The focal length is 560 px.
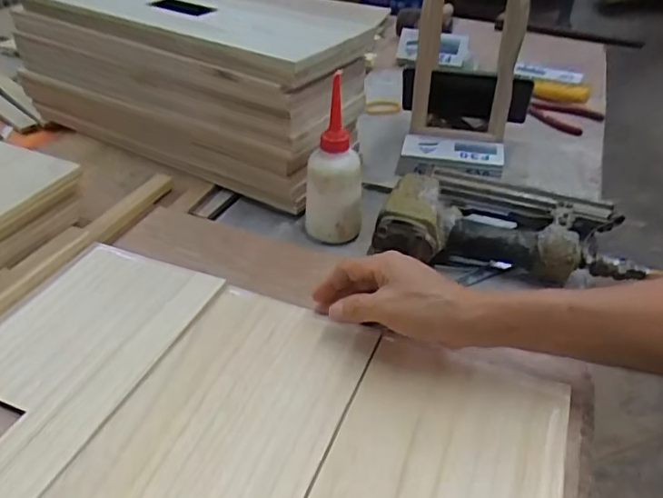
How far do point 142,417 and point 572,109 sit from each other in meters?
0.77

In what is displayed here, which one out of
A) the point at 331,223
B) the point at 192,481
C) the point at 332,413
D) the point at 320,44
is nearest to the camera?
the point at 192,481

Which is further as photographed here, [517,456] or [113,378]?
[113,378]

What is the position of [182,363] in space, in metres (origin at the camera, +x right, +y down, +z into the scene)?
(-0.120, 0.093, 0.454)

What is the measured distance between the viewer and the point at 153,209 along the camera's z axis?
2.099 feet

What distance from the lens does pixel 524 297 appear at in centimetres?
40.7

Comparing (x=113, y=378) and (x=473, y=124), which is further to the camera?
(x=473, y=124)

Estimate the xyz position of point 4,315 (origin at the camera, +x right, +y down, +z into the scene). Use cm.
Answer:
(-28.0, 5.7, 48.4)

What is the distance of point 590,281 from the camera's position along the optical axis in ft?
1.85

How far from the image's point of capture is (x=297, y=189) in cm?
64.0

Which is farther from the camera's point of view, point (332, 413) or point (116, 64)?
point (116, 64)

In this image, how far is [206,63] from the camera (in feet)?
1.97

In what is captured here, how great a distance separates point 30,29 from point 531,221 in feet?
2.24

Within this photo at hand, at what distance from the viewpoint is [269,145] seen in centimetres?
59.8

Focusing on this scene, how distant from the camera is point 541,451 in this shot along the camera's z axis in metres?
0.40

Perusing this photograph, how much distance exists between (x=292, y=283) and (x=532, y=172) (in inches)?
15.01

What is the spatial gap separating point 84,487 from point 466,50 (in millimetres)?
952

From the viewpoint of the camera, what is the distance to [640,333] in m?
0.38

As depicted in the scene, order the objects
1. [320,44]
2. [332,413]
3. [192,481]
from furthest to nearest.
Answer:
[320,44], [332,413], [192,481]

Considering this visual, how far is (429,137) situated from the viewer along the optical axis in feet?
2.43

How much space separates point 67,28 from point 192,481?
1.984 feet

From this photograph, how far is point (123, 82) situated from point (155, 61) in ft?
0.24

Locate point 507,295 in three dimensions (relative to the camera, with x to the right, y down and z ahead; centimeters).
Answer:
(12.8, 3.4, 41.1)
